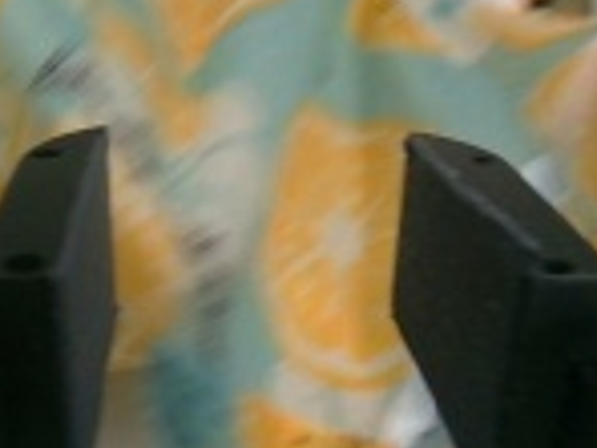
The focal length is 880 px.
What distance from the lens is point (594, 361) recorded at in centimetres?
8.2

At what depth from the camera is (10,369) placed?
0.079m

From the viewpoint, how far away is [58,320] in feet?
0.258

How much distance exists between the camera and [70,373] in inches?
3.17

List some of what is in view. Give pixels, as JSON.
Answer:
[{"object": "fabric", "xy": [292, 244]}]
